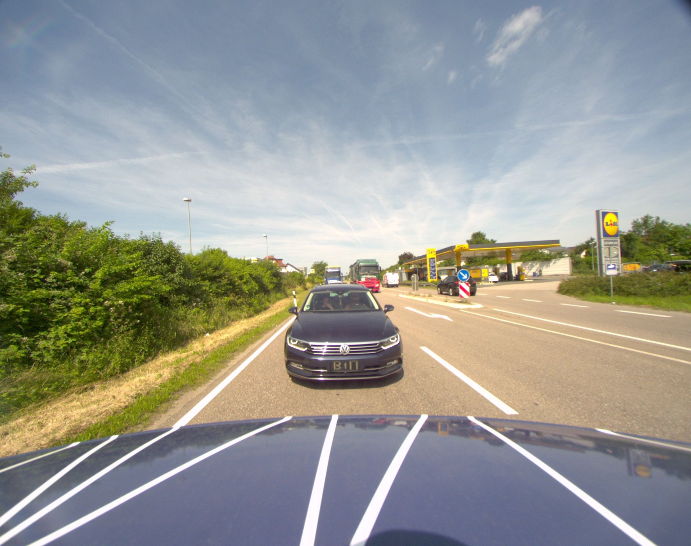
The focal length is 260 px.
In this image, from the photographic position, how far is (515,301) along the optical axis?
16.4 meters

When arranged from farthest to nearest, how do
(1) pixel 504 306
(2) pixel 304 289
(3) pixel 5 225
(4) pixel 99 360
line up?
(2) pixel 304 289
(1) pixel 504 306
(3) pixel 5 225
(4) pixel 99 360

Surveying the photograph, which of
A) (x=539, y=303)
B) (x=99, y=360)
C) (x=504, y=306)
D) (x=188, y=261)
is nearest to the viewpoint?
(x=99, y=360)

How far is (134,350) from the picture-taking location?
6.55m

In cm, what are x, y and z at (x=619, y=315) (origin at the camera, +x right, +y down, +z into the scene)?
(1024, 163, 1027)

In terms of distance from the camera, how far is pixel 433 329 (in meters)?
8.47

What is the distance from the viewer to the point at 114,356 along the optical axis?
587cm

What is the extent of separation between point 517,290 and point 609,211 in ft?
27.7

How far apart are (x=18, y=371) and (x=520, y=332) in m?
11.9

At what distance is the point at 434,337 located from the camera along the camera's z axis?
23.9ft

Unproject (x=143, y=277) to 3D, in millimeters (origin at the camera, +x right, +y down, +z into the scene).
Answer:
(-6982, 145, 8840)

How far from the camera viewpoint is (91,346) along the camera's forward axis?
5.87 m

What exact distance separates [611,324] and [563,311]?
3.03 m

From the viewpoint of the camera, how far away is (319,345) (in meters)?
3.68

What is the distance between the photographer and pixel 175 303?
9995 mm

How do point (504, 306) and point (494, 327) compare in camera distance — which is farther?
point (504, 306)

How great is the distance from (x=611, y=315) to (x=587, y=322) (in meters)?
2.44

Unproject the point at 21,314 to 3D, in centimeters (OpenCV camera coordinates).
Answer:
(-660, 84, 509)

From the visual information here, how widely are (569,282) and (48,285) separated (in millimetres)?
28387

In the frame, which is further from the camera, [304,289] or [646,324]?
[304,289]

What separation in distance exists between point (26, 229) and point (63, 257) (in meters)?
1.94

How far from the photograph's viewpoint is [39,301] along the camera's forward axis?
522cm

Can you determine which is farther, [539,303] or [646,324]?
[539,303]
